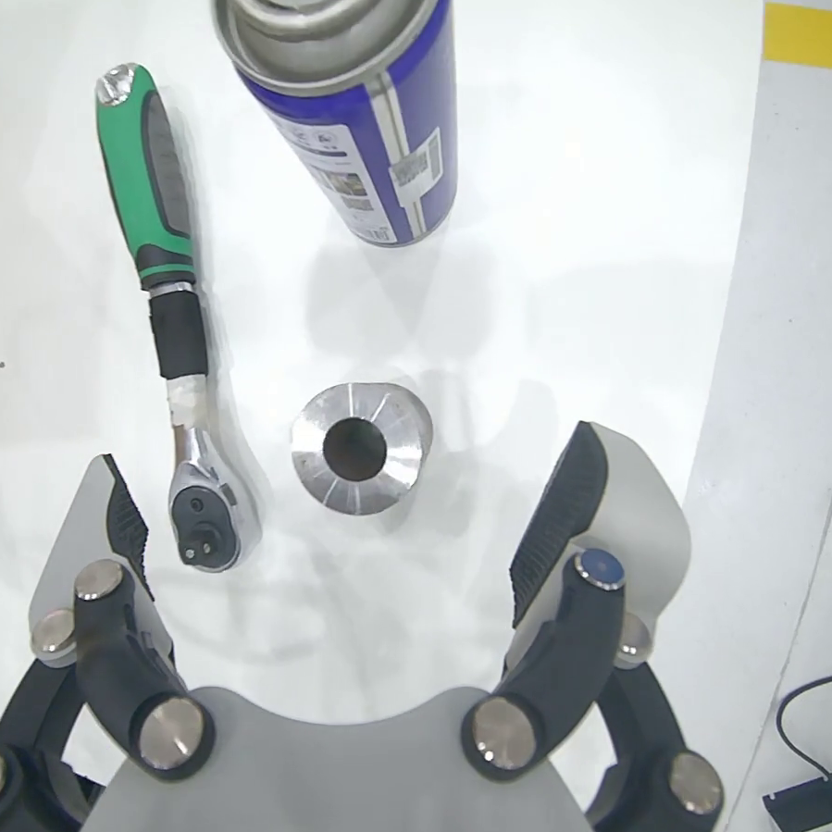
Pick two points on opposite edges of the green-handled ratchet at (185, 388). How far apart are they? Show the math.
Real size ≈ 19.8 cm
Edges: (118, 66), (224, 570)
Size in the image = √((224 − 118)² + (570 − 66)²) = 515 px
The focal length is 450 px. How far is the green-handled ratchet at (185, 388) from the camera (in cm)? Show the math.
Depth = focal length × real size ÷ size in the image = 450 × 19.8 ÷ 515 = 17.3 cm
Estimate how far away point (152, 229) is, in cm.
16.6
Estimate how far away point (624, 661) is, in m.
0.08
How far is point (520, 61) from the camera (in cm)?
15.0
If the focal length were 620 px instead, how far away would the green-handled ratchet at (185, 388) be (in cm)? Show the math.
Depth = focal length × real size ÷ size in the image = 620 × 19.8 ÷ 515 = 23.8 cm
